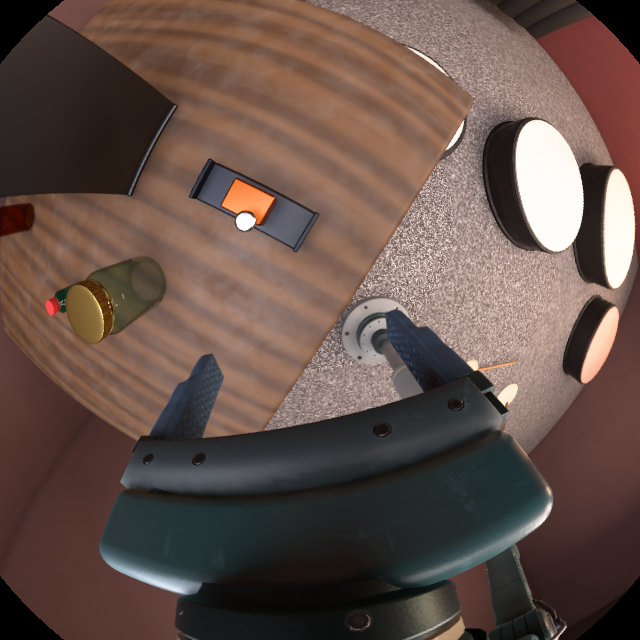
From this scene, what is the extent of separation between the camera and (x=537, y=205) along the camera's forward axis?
2.748 ft

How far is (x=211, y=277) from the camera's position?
0.968ft

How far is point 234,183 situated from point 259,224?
0.172 ft

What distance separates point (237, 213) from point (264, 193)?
0.04m

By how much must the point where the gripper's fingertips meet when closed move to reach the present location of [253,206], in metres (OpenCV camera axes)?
(-0.055, -0.132, 0.076)

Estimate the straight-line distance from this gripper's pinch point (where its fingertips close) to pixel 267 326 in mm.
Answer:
185

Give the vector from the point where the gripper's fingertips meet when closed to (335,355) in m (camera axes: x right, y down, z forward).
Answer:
(0.097, 0.177, 1.186)

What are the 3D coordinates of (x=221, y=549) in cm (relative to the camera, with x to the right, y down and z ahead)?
(-1.9, 4.5, 3.1)

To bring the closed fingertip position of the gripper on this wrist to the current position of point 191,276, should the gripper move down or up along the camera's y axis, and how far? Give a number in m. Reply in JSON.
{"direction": "up", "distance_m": 0.074}

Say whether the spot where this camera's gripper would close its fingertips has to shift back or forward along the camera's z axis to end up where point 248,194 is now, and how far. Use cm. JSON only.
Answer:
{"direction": "forward", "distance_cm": 7.1}

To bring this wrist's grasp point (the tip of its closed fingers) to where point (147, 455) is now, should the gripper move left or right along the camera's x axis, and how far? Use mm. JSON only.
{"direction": "left", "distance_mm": 42}

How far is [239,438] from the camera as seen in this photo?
62mm

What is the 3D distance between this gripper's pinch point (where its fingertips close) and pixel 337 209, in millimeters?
198

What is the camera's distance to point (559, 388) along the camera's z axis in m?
1.80

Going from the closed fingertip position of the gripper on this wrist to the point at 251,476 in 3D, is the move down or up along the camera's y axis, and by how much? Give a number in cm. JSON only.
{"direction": "down", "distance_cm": 2.0}

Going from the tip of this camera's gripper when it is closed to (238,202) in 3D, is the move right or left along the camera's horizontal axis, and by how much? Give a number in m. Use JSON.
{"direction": "left", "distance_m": 0.071}

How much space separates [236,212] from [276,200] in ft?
0.15

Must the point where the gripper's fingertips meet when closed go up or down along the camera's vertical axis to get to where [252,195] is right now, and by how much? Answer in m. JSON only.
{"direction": "up", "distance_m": 0.143}

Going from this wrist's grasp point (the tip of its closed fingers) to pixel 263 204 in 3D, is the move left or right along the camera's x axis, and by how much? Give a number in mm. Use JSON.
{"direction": "left", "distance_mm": 45}

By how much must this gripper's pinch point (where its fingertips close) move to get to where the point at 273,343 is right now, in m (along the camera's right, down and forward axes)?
(-0.052, 0.016, 0.186)
